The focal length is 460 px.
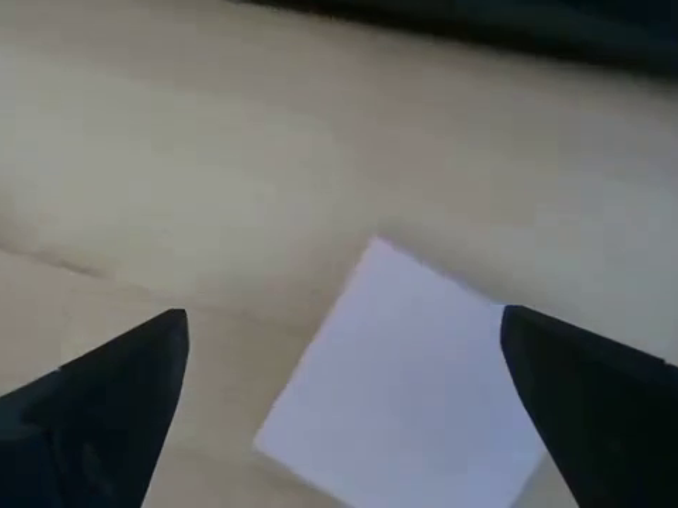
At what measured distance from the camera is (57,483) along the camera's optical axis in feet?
0.18

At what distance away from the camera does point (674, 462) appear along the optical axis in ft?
0.22

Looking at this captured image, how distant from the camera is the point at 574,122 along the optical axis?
143mm

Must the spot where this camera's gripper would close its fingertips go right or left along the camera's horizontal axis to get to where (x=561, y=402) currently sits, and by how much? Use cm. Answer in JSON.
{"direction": "right", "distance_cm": 4.0}

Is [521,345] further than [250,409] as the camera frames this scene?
No

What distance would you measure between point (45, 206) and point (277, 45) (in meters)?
0.10

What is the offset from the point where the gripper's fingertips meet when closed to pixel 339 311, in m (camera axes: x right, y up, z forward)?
(-0.002, 0.001, 0.034)

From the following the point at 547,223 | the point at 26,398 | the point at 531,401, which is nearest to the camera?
the point at 26,398

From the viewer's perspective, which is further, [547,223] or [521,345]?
[547,223]

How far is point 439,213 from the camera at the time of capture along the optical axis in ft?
0.47

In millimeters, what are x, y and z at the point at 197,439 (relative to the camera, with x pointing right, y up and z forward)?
(-47, -61, 148)

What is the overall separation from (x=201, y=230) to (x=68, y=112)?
6.3 centimetres

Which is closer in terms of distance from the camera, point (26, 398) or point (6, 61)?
point (26, 398)

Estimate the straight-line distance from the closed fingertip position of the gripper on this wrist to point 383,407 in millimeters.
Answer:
45

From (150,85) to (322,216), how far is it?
2.86 inches

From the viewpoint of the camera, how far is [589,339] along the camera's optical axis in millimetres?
93

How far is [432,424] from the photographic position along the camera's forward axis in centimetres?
14.2

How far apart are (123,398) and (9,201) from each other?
0.394ft

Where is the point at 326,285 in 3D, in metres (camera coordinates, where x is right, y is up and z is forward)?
(-0.004, -0.010, 0.146)

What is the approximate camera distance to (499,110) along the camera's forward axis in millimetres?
144

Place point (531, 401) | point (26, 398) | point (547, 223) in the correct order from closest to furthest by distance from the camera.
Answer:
point (26, 398), point (531, 401), point (547, 223)

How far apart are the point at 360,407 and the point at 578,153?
0.10m

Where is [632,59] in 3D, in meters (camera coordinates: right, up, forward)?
(0.085, 0.057, 0.140)

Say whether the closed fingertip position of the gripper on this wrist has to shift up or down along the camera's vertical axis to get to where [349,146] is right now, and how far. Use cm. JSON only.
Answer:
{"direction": "up", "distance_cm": 5.3}

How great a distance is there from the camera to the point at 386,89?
146 millimetres

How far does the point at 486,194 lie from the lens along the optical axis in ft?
0.47

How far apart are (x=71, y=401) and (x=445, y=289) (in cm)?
10.7
